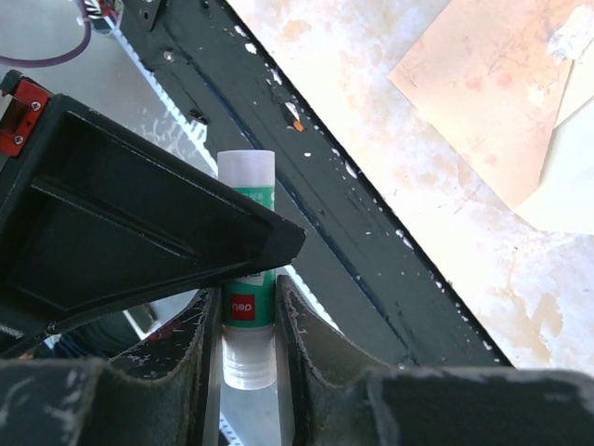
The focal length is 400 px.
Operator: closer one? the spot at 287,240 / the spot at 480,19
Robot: The spot at 287,240
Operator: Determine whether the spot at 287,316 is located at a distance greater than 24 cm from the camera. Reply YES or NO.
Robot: NO
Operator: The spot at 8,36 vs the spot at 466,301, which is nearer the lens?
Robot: The spot at 466,301
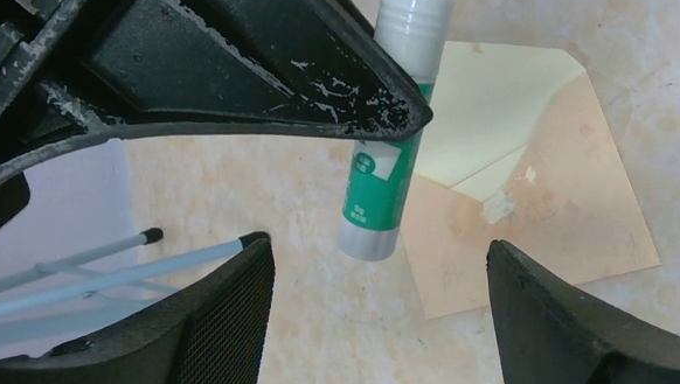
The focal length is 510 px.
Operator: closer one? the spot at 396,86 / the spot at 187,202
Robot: The spot at 396,86
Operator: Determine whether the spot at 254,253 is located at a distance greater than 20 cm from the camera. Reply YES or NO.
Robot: NO
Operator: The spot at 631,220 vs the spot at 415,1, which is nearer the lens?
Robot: The spot at 415,1
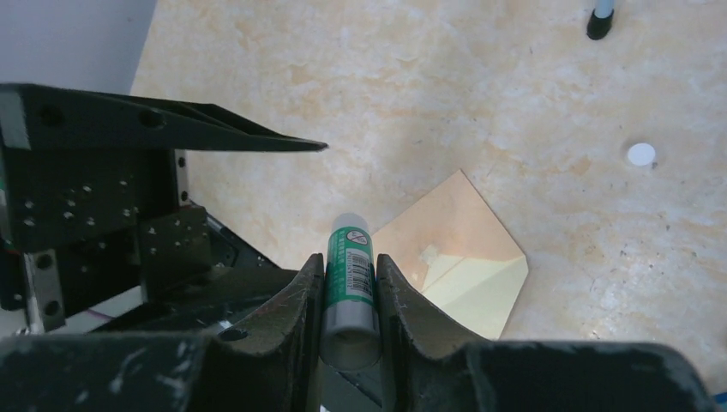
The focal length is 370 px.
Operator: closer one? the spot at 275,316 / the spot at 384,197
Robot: The spot at 275,316
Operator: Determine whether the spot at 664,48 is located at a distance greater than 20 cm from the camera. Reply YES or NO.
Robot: YES
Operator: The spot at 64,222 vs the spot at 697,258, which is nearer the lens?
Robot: The spot at 64,222
